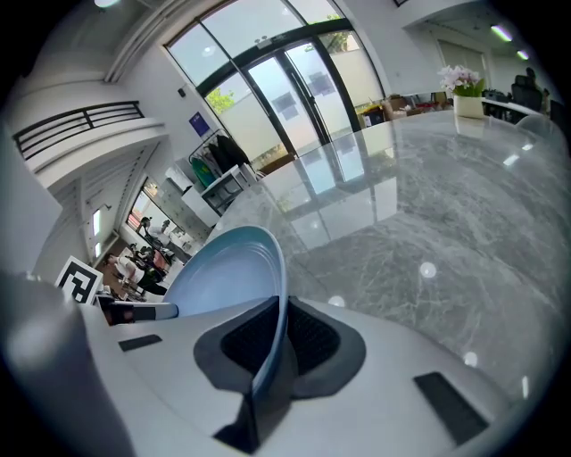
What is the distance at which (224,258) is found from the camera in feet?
0.60

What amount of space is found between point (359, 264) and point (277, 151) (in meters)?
3.10

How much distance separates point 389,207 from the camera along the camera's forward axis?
0.446ft

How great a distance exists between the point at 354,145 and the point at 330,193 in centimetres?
23.9

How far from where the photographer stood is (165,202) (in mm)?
2473

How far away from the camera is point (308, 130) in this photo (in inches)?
93.79

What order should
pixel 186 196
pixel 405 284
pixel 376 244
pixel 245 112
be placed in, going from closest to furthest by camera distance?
1. pixel 405 284
2. pixel 376 244
3. pixel 245 112
4. pixel 186 196

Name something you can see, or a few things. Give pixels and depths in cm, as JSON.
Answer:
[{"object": "plate", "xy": [223, 272], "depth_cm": 17.2}]

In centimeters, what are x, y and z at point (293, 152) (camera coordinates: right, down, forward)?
(17.4, -172.3, 267.0)

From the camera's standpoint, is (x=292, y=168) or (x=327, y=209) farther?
(x=292, y=168)

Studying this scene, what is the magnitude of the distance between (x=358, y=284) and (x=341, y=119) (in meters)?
3.34

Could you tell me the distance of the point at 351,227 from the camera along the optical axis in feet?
0.48

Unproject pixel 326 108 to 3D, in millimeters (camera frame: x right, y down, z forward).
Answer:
(797, -2450, 2069)

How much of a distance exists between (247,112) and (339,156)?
9.754 ft

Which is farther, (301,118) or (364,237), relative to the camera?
(301,118)

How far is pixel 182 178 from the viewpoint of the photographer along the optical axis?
229.9cm

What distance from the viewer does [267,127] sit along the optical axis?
91.41 inches

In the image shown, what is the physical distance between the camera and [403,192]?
0.450ft
